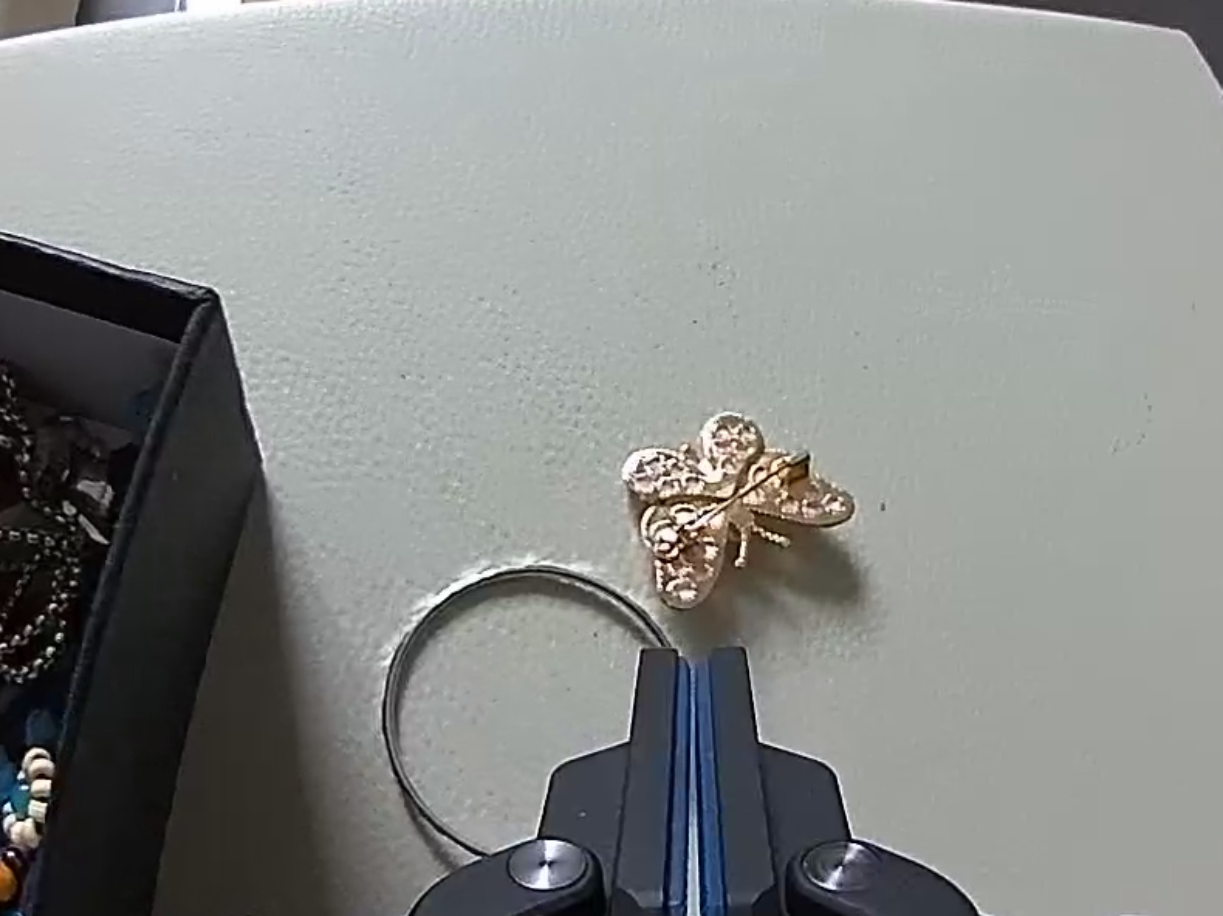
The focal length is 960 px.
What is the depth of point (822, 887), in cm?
7.4
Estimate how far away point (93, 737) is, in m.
0.084
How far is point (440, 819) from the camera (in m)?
0.136
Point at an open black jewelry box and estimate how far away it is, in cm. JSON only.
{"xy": [167, 593], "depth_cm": 10.6}
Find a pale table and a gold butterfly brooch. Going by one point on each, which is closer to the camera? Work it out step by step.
Pale table: at (833, 222), depth ~ 20.4 cm
Gold butterfly brooch: at (736, 508), depth ~ 16.7 cm
Compare the depths: 16.7 < 20.4
Closer to the camera: gold butterfly brooch
